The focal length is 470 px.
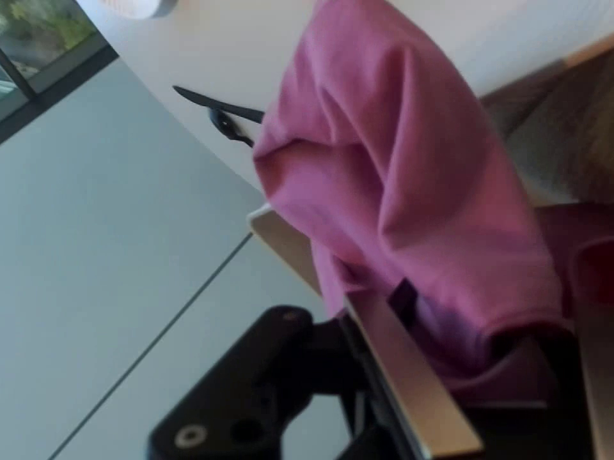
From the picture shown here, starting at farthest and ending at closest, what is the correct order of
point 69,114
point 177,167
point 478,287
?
point 69,114
point 177,167
point 478,287

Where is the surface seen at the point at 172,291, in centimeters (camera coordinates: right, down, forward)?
(-30.1, 13.8, 107.6)

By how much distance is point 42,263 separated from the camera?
3.867ft

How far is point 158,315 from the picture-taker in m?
1.04

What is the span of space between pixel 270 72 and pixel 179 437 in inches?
19.36

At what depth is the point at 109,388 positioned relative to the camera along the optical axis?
3.138 feet

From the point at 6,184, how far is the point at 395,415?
1.57 m

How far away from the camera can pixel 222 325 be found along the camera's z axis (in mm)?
1026

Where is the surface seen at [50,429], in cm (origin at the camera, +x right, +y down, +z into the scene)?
(-48.7, 38.2, 92.6)

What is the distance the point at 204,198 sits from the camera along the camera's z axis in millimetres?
1239

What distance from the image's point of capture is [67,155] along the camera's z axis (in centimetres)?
143.1

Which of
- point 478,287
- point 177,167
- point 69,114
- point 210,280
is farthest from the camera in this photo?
point 69,114

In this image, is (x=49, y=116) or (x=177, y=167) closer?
(x=177, y=167)

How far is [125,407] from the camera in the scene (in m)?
0.95

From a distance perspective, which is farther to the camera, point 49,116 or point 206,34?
point 49,116

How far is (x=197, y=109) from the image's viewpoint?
69.2cm

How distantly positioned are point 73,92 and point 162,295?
957 mm

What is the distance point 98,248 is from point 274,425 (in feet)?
3.95

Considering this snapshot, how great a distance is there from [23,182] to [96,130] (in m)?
0.26

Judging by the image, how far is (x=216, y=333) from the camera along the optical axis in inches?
39.97

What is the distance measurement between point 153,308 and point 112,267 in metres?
0.17

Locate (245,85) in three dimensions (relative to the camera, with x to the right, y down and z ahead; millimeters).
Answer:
(-74, -175, 574)

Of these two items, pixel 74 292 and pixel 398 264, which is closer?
pixel 398 264
